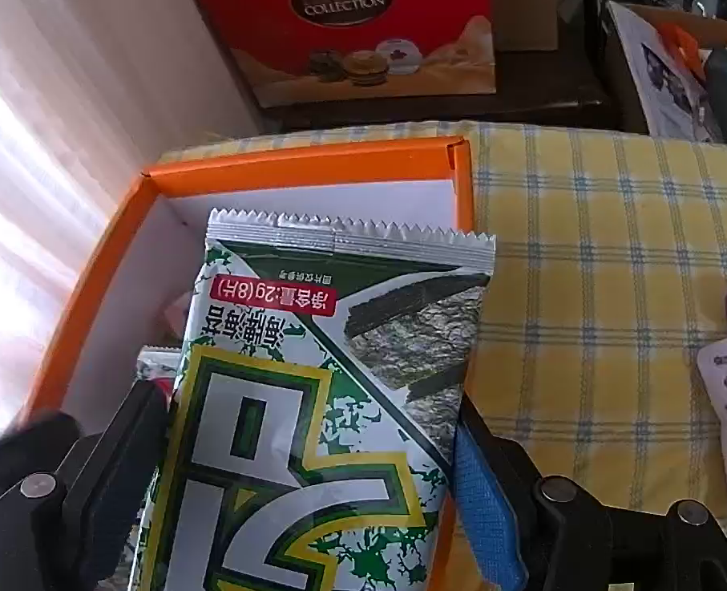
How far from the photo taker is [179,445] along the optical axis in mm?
108

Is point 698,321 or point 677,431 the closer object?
point 677,431

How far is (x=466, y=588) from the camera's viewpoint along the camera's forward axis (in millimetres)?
179

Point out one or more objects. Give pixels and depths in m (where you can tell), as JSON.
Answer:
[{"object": "orange box", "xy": [86, 306], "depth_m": 0.217}, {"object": "cluttered open carton", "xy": [710, 82]}]

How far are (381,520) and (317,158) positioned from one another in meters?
0.161

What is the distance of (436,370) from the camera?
0.109 metres

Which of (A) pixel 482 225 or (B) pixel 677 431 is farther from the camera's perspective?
(A) pixel 482 225

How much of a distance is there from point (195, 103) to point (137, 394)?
410mm

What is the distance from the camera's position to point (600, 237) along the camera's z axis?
0.246 metres

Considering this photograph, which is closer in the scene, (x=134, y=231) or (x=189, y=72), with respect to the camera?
(x=134, y=231)

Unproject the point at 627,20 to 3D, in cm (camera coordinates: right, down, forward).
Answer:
(34.8, -33.3, 48.9)

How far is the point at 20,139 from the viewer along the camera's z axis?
0.898ft

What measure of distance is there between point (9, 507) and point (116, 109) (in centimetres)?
39.3

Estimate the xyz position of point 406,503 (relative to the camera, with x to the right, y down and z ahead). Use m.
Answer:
(0.010, 0.044, 0.099)

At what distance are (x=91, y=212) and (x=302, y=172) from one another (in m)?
0.228

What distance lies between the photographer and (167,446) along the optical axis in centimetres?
10.8

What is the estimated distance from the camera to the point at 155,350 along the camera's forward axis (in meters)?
0.214

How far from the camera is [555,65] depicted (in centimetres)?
56.9
